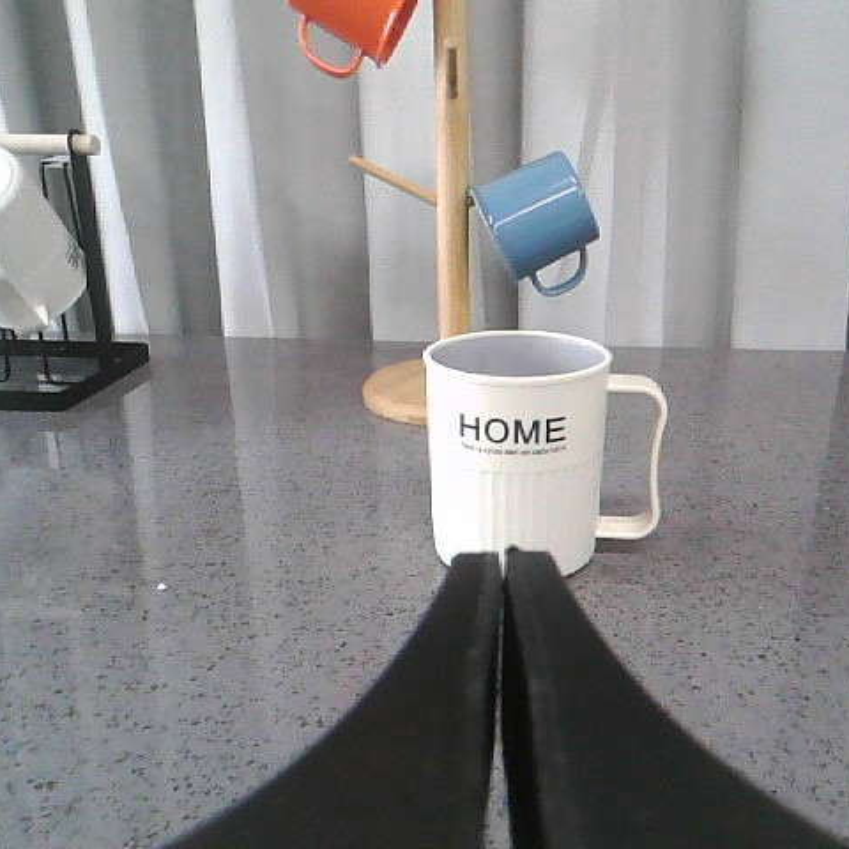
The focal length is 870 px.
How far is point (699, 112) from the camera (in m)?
0.70
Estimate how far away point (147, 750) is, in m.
0.29
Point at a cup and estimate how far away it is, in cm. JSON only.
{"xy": [536, 216], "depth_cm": 56.2}
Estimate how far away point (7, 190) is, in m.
0.54
